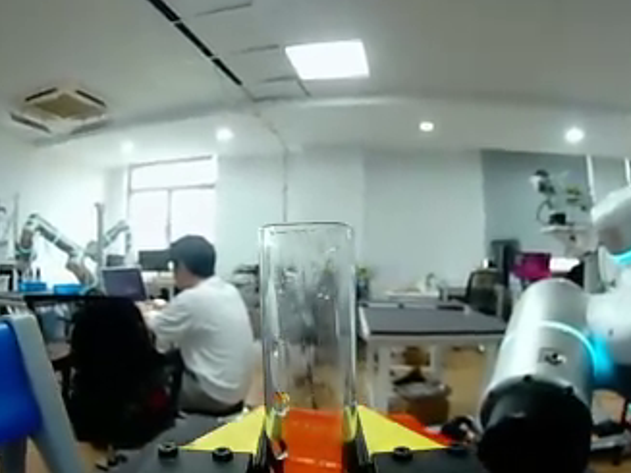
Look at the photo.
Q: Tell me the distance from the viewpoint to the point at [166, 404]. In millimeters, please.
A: 1344 mm
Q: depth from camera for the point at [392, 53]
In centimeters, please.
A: 294.2 cm
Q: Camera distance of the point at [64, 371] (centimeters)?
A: 120.6 cm
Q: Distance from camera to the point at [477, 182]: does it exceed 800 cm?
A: No
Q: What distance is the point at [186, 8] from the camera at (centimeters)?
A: 226.2 cm
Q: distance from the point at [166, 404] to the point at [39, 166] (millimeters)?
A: 4535 mm
